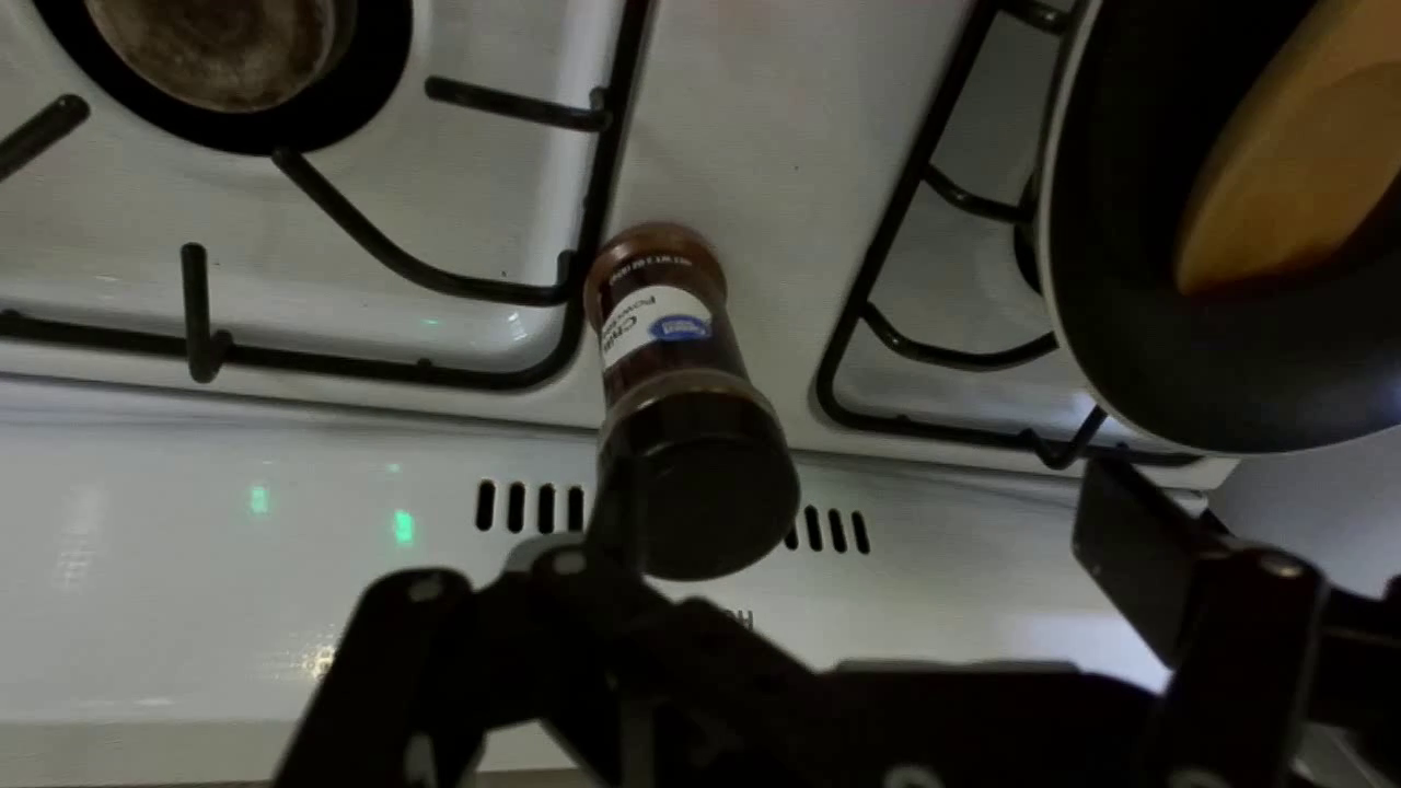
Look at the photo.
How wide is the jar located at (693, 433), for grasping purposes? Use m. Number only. 0.038
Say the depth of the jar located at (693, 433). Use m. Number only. 0.185
